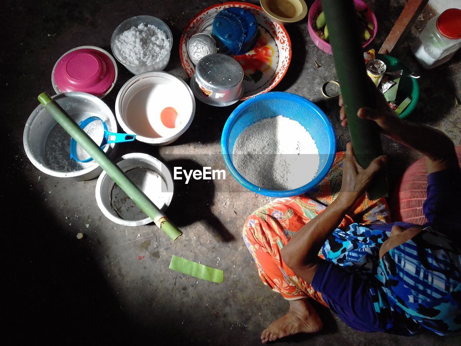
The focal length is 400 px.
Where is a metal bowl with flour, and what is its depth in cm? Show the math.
Position in the image: (58, 140)
Edges: (40, 169), (93, 96)
Apparent size = √((93 - 40)² + (169 - 96)²) = 90 px
Actual size ≈ 28.2 cm
Depth = focal length · actual size / apparent size = 400 · 28.2 / 90 = 125.3 cm
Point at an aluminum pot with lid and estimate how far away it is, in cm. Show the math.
Position in the image: (218, 80)
Edges: (200, 59), (236, 101)
Apparent size = √((236 - 200)² + (101 - 59)²) = 55 px
Actual size ≈ 17.2 cm
Depth = focal length · actual size / apparent size = 400 · 17.2 / 55 = 125.1 cm
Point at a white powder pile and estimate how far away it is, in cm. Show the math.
Position in the image: (276, 154)
Edges: (234, 147), (319, 160)
Apparent size = √((319 - 234)² + (160 - 147)²) = 86 px
Actual size ≈ 25.9 cm
Depth = focal length · actual size / apparent size = 400 · 25.9 / 86 = 120.5 cm
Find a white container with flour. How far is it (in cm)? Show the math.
Position in the image: (155, 107)
Edges: (115, 105), (194, 109)
Apparent size = √((194 - 115)² + (109 - 105)²) = 79 px
Actual size ≈ 25.3 cm
Depth = focal length · actual size / apparent size = 400 · 25.3 / 79 = 128.1 cm
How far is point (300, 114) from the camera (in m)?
1.218
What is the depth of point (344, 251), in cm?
105.1
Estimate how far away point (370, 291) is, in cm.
93.6
